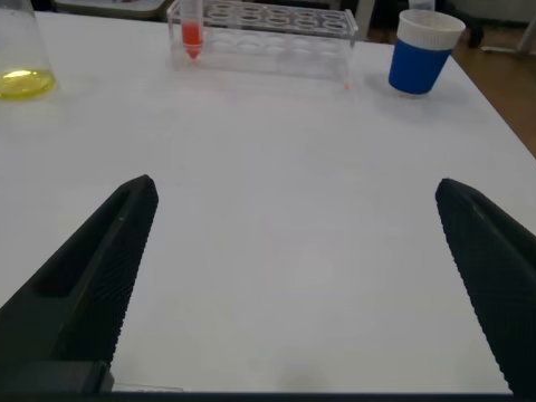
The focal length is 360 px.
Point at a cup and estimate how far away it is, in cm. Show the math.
Location: (430, 31)
Edges: (395, 48), (446, 57)
Size in the image = √((446 − 395)² + (57 − 48)²) = 52 px
True size ≈ 6.3 cm
Depth = focal length × true size ÷ size in the image = 360 × 6.3 ÷ 52 = 43.6 cm
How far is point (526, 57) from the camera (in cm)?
269.5
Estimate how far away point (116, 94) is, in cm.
43.3
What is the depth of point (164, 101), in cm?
43.1
